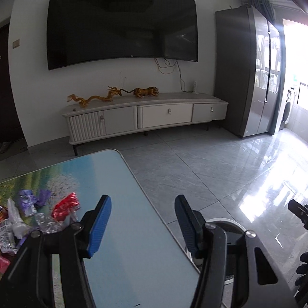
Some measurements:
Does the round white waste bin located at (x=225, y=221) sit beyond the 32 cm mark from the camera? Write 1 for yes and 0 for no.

1

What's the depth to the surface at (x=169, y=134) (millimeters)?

I'd say 1568 mm.

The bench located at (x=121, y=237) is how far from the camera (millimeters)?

Estimated at 215 mm.

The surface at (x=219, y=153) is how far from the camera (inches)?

Around 51.4 in.

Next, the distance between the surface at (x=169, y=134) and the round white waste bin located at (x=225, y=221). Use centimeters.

Roughly 121.7 cm.

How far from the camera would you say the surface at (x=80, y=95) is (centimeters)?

About 118.1 cm from the camera.

